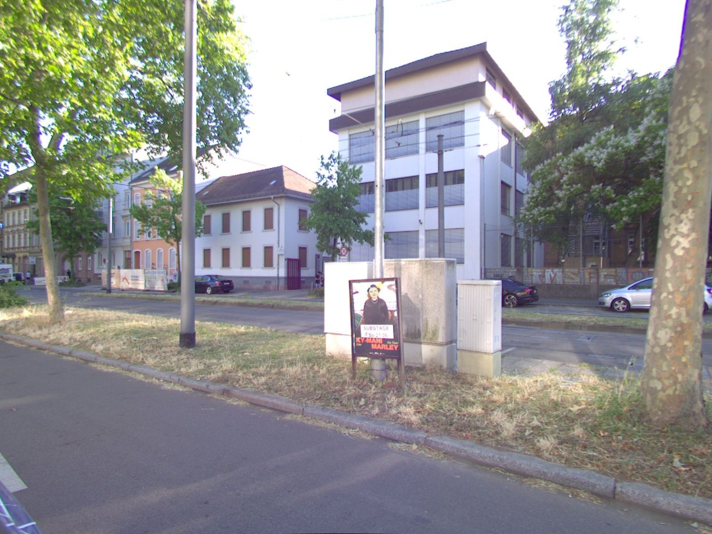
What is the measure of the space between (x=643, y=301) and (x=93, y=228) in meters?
50.7

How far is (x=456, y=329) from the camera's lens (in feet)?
19.4

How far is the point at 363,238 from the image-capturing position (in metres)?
28.0

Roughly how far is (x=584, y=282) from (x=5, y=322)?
84.6 ft

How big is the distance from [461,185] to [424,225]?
135 inches

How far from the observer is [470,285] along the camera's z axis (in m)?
5.59

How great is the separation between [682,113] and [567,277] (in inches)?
944

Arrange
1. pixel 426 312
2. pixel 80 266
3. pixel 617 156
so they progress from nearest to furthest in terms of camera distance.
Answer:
pixel 426 312 → pixel 617 156 → pixel 80 266

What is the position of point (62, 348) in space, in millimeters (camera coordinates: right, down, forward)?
(-5356, 1441, 7961)

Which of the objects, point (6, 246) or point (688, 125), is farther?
point (6, 246)

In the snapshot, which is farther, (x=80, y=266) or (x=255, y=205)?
(x=80, y=266)

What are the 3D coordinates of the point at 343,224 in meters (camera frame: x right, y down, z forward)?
(-0.76, -2.53, 27.27)

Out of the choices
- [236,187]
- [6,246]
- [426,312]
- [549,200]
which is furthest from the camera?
[6,246]

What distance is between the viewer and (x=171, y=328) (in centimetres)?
1014

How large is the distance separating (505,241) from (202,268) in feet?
95.5

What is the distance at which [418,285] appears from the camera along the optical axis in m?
5.94

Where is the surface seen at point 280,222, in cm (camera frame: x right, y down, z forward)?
(-647, -366, 3758)

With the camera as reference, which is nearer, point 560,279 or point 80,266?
point 560,279

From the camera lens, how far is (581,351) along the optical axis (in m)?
9.09

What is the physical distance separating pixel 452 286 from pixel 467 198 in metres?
23.7

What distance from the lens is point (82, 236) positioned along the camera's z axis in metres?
47.9

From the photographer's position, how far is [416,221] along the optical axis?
30522 millimetres

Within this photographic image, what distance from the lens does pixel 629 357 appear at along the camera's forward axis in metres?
8.46
